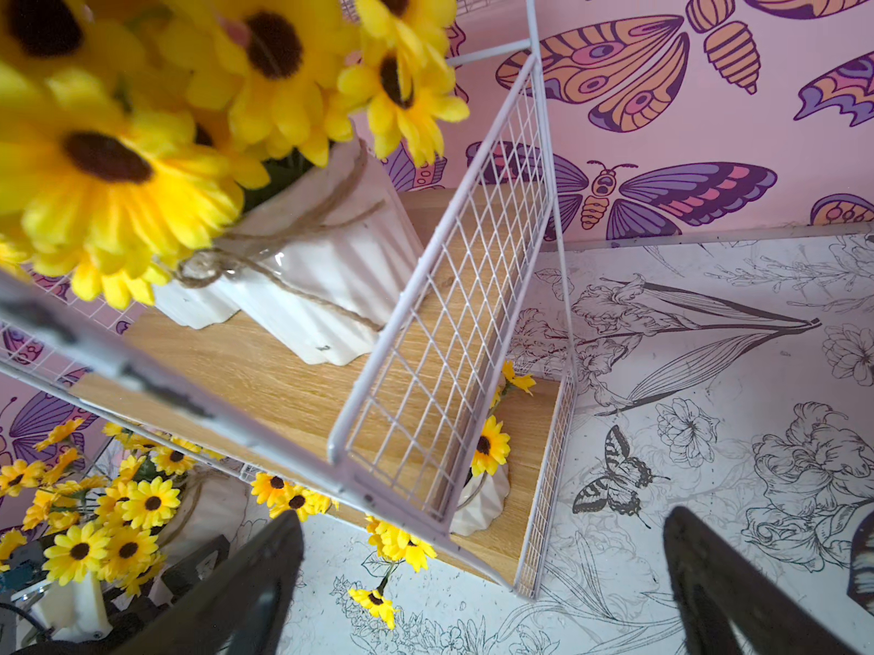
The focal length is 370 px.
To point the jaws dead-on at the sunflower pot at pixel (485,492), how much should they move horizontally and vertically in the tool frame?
right: 0.1 cm / down: 17.3 cm

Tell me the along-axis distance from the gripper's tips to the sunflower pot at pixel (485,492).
15.7 cm

